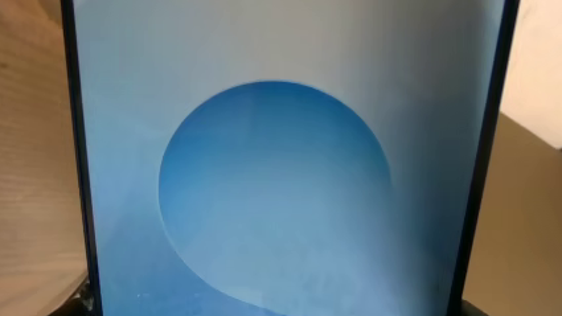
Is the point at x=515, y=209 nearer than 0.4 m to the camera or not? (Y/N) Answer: N
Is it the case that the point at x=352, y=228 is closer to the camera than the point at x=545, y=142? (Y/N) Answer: Y
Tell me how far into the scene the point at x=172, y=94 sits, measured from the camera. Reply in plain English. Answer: Looks like 0.075 m.
